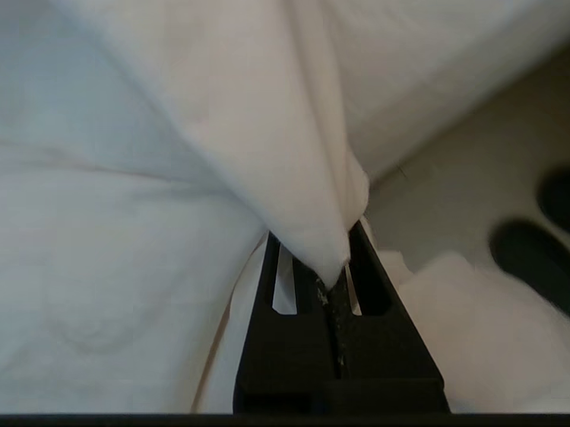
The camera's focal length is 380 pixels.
Q: what depth is the surface at (446,238) at
No need to be exact.
A: ~861mm.
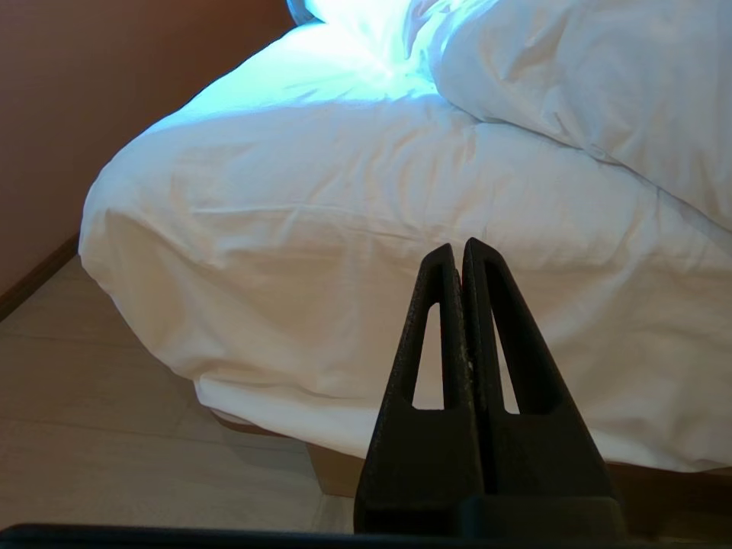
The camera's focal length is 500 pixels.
Q: what depth is the surface at (677,288) at
No need to be exact.
A: ~363mm.
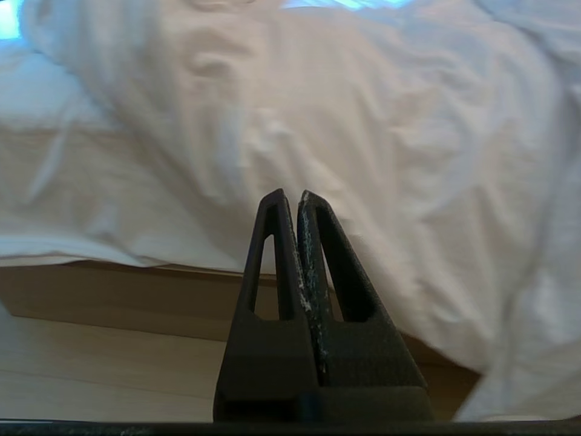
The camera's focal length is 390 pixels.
Q: what depth is the hanging duvet located at (393,132) at
No need to be exact.
A: ~441mm.
